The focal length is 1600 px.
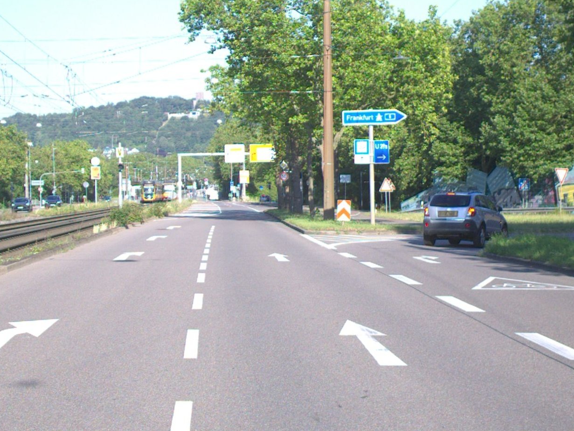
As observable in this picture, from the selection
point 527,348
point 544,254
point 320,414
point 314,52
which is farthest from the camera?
point 314,52

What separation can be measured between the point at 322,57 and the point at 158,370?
62002 mm

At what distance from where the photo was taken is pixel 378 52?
7527 cm

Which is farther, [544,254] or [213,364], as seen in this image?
[544,254]

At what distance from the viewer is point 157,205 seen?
76.1 m

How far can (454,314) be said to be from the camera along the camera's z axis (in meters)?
20.0

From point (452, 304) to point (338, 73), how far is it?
50.6 meters

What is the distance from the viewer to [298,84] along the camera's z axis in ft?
257

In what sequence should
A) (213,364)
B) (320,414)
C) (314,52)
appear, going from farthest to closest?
(314,52) → (213,364) → (320,414)

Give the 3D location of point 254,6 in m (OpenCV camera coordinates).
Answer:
(-1.60, -10.08, 77.82)

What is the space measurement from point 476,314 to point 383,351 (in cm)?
476

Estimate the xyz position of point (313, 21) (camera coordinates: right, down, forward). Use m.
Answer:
(1.23, -9.02, 74.88)

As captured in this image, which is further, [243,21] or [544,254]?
[243,21]

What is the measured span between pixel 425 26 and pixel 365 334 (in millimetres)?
57923

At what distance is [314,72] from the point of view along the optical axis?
7852 cm

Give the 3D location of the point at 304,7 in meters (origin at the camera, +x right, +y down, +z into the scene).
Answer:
(0.86, -10.18, 78.78)

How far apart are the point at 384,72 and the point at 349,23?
3.13m

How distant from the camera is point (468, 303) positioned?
2197 centimetres

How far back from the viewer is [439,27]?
74666 millimetres

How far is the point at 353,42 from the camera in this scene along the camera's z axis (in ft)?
251

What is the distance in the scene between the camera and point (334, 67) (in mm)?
75076

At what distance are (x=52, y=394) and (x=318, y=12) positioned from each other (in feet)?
215

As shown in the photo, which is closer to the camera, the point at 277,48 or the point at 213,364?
the point at 213,364
